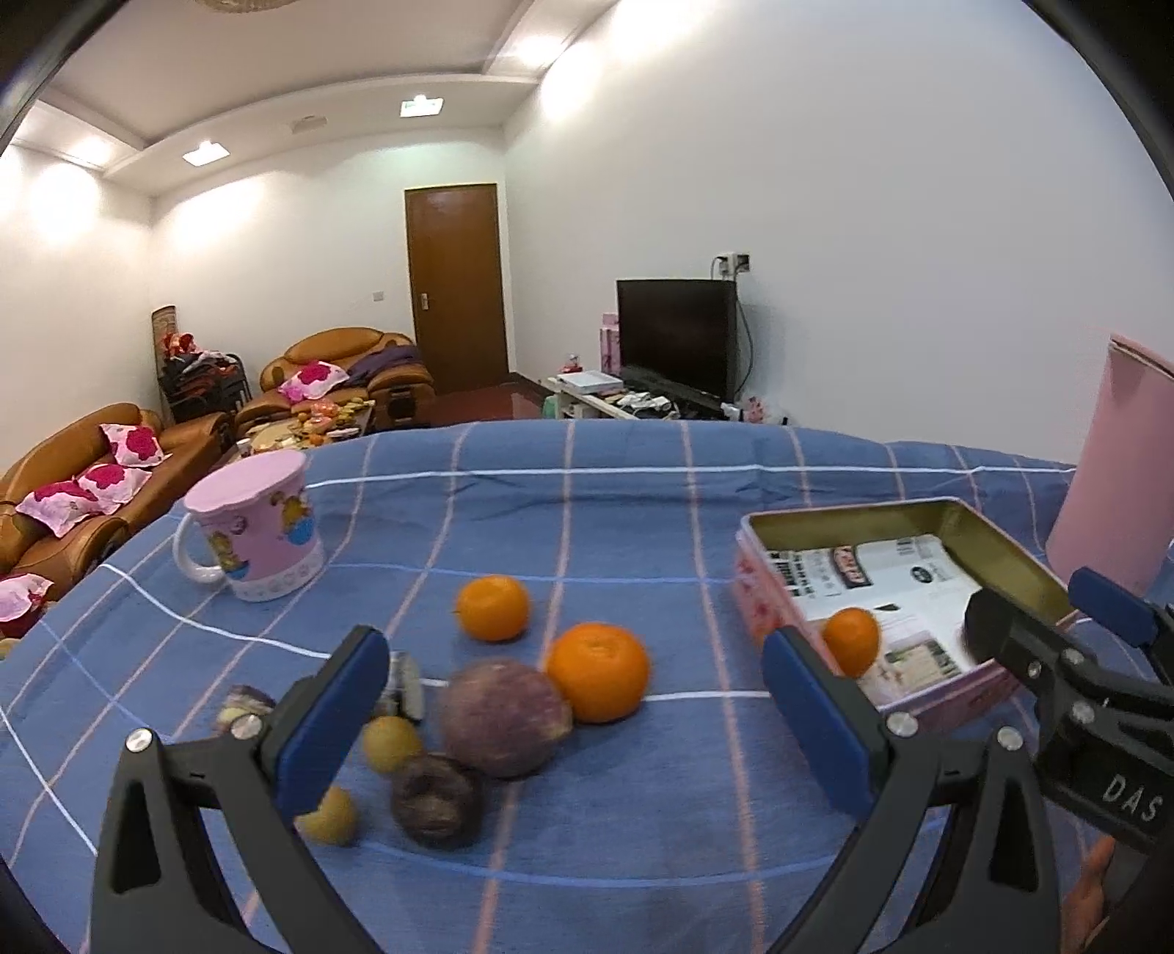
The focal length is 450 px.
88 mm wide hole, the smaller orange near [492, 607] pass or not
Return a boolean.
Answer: true
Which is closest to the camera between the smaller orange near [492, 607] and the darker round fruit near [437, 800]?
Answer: the darker round fruit
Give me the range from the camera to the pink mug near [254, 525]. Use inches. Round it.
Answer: 9 in or so.
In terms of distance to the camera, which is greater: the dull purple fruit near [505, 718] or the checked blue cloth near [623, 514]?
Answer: The checked blue cloth, by depth.
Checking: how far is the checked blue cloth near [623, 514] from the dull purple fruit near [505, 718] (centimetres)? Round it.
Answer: Around 19 cm, point to point.
